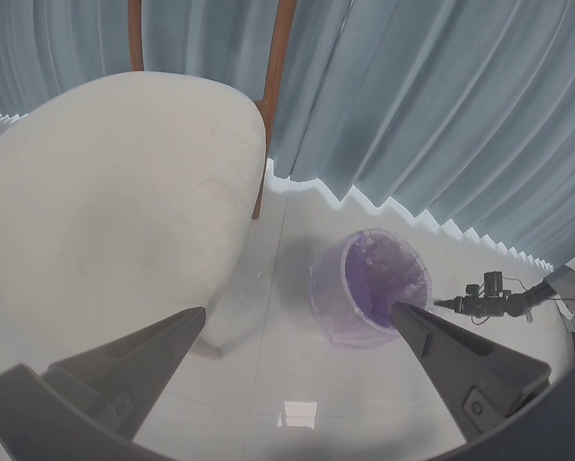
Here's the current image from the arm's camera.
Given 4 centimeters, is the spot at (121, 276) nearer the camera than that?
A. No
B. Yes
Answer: A
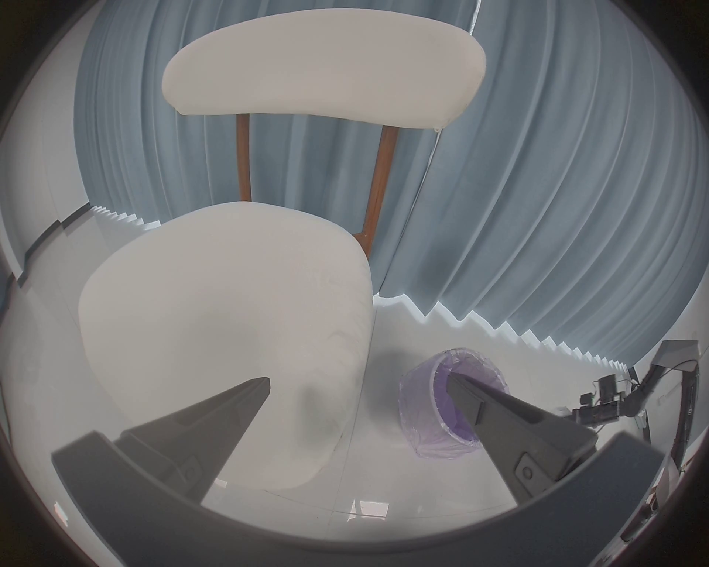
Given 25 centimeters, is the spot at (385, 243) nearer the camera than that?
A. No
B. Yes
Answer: A
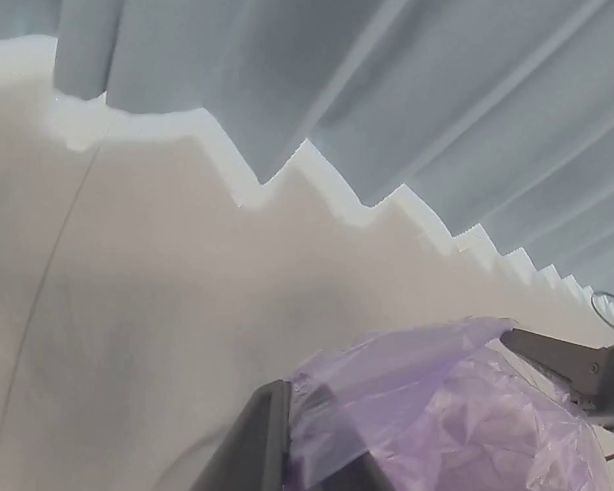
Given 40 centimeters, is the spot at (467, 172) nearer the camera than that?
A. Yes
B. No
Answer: B
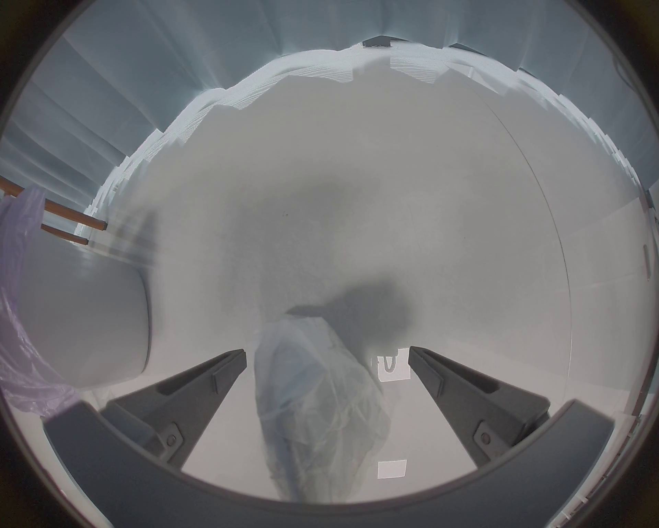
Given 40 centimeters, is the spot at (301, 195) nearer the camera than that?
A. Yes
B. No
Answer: A
